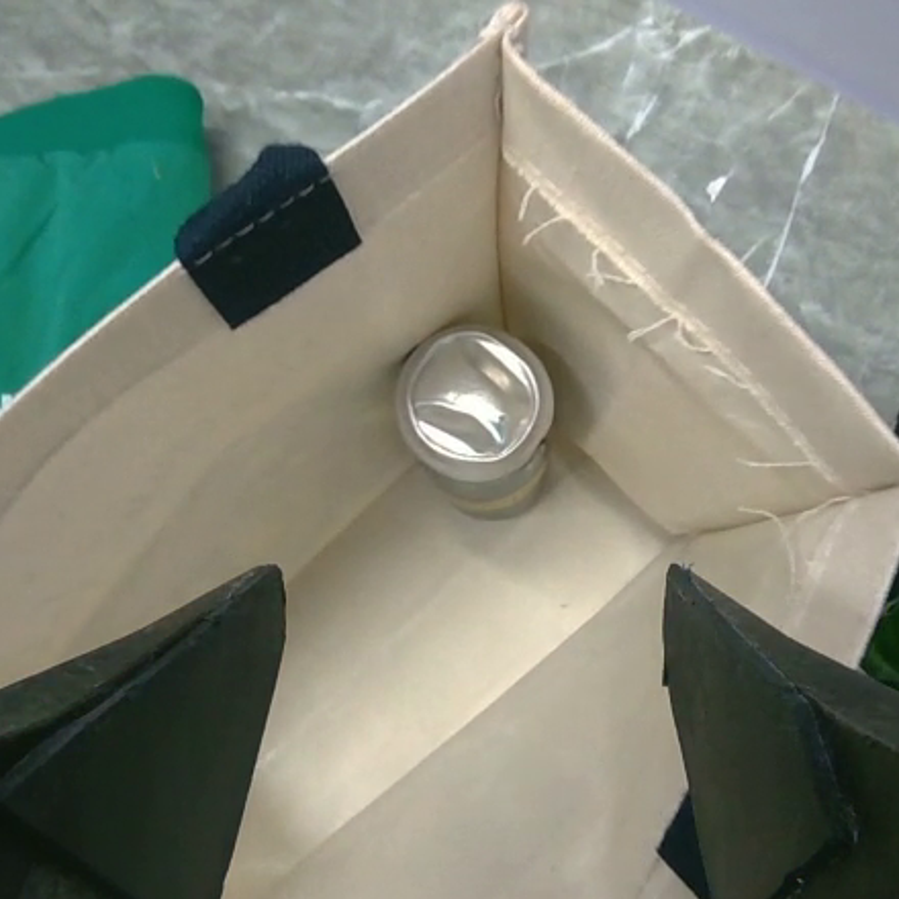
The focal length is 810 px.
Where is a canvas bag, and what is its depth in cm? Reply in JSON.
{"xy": [74, 472], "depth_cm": 20.2}
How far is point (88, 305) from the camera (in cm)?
38.0
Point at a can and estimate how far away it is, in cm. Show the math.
Pixel: (475, 419)
Opposite edges: (397, 408), (549, 427)
Apparent size = √((549 - 397)² + (427 - 408)²) = 153 px
Physical size ≈ 5.4 cm
Distance from the camera = focal length × physical size / apparent size = 810 × 5.4 / 153 = 28.6 cm
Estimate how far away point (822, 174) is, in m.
0.46
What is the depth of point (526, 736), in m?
0.34
